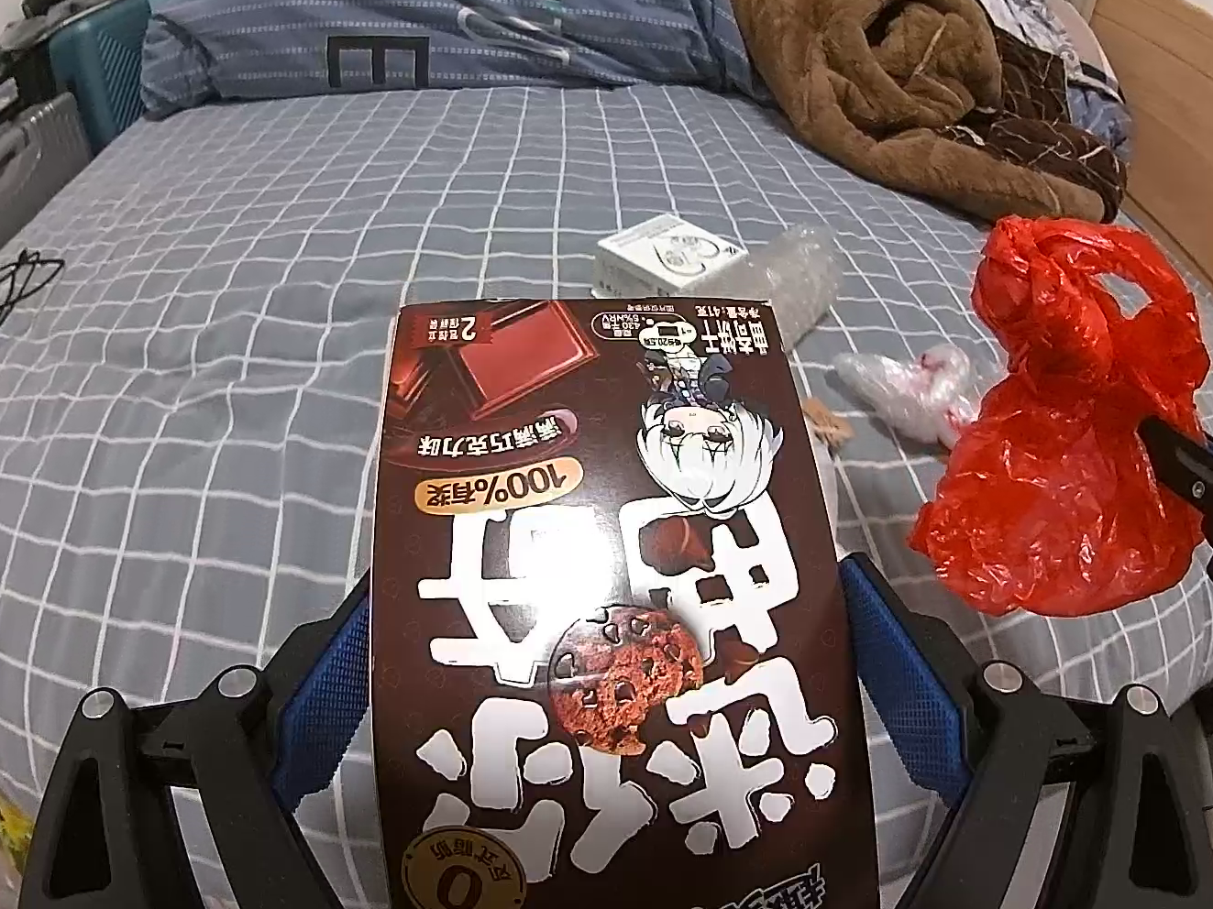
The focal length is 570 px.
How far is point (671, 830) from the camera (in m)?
0.074
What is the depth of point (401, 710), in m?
0.079
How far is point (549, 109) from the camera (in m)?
0.627
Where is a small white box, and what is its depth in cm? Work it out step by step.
Location: (666, 256)
Edges: (594, 259), (745, 250)
Size in the image = √((745 - 594)² + (259 - 250)²) = 151 px
Real size ≈ 9.6 cm
Distance from the camera = focal length × real size / size in the image = 570 × 9.6 / 151 = 36.2 cm
